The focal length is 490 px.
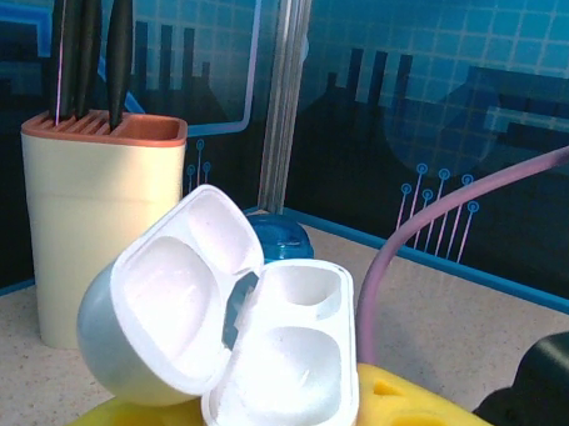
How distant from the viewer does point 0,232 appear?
21.09 inches

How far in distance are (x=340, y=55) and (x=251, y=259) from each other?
2.579 ft

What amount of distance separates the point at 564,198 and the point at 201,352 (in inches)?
29.28

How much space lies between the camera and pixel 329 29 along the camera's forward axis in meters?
0.831

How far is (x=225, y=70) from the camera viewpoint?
0.774 m

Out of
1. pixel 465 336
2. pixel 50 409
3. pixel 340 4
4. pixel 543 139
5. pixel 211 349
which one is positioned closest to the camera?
pixel 211 349

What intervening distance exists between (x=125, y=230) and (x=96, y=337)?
0.367 meters

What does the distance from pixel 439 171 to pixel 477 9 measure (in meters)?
0.242

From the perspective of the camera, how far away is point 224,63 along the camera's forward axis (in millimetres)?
766

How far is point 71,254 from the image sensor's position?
0.410m

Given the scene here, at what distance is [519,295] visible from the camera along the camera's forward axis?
732 mm

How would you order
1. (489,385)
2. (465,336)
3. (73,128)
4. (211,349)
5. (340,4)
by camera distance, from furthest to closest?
(340,4) → (465,336) → (489,385) → (73,128) → (211,349)

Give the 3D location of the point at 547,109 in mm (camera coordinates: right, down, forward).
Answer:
(365, -145, 680)

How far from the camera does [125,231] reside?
0.409 m

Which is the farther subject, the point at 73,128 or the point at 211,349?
the point at 73,128

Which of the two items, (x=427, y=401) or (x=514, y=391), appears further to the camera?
(x=514, y=391)

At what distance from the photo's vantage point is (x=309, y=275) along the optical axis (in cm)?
10.4

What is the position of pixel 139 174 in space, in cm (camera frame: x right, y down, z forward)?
(-11.8, -3.1, 39.3)

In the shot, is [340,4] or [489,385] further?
[340,4]

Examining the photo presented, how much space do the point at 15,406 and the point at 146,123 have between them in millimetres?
280

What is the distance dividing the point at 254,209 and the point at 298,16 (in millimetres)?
354

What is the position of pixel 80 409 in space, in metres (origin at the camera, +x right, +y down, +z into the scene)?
(-0.161, 0.155, 0.377)

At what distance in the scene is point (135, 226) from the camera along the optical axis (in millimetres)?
410
